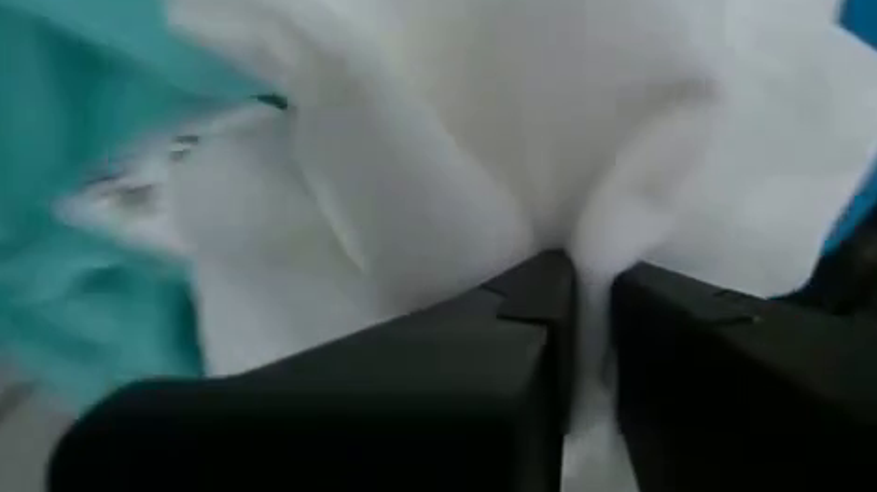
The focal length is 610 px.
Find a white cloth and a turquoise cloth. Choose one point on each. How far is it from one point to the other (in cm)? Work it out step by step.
White cloth: pixel (528, 12), depth: about 10.4 cm
Turquoise cloth: pixel (64, 73), depth: about 11.6 cm
Offset across the image: about 9.1 cm
Depth offset = 11.6 - 10.4 = 1.2 cm
Total distance = sqrt(offset across the image^2 + depth offset^2) = sqrt(9.1^2 + 1.2^2) = 9.2 cm
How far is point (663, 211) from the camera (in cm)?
10.1
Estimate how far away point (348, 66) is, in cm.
10.5
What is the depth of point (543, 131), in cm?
10.6
